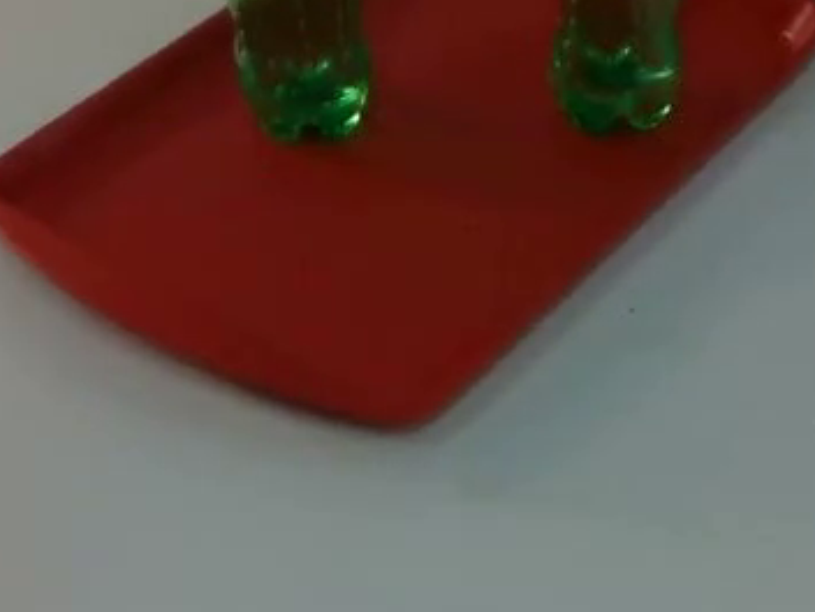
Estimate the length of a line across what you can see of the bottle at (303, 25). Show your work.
Real size ≈ 5.4 cm
Edges: (238, 32), (360, 20)
Apparent size = √((360 − 238)² + (32 − 20)²) = 123 px
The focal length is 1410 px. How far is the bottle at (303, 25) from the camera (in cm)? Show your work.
Distance from the camera = focal length × real size ÷ apparent size = 1410 × 5.4 ÷ 123 = 61.9 cm
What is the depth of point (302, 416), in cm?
54.9
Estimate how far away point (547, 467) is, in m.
0.524
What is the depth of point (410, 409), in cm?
53.9
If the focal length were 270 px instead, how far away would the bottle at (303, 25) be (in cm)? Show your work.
Distance from the camera = focal length × real size ÷ apparent size = 270 × 5.4 ÷ 123 = 11.9 cm
